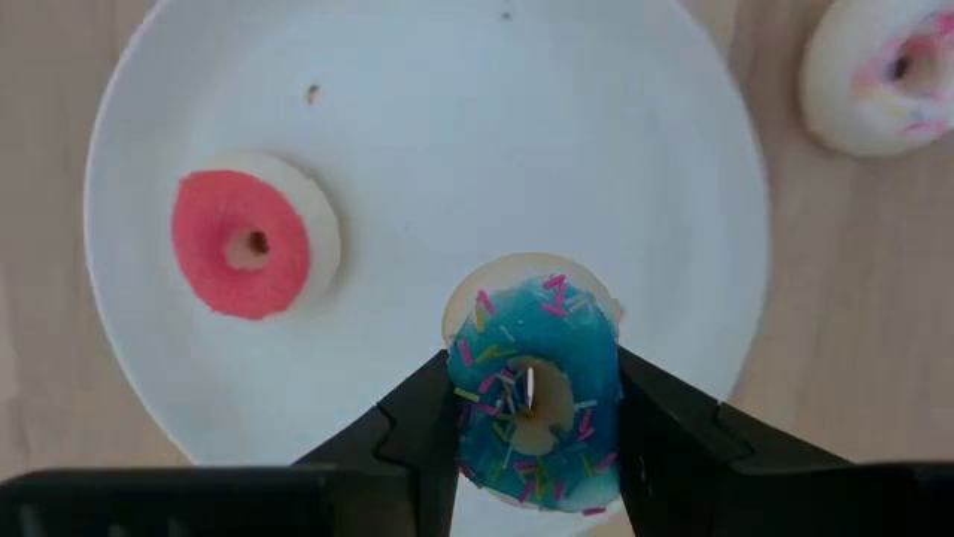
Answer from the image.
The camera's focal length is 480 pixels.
### Under the rule 'ignore the small blue-iced donut at (535,399) unless it is the nearer of it and the small red-iced donut at (255,240) to the lens', is the small blue-iced donut at (535,399) ignored?
(1) yes
(2) no
2

### If a sideways scanning beam hits the small red-iced donut at (255,240) after the small blue-iced donut at (535,399), is it travelling toward the right or left?
(1) right
(2) left
2

### If you cut out the small blue-iced donut at (535,399) and the small red-iced donut at (255,240) and pasted them in a row reversing their left-to-right order, which would be leftmost, the small red-iced donut at (255,240) or the small blue-iced donut at (535,399)?
(1) the small blue-iced donut
(2) the small red-iced donut
1

### Would the small blue-iced donut at (535,399) need a longer hook than the small red-iced donut at (255,240) to pull it in to the camera?
(1) no
(2) yes
1

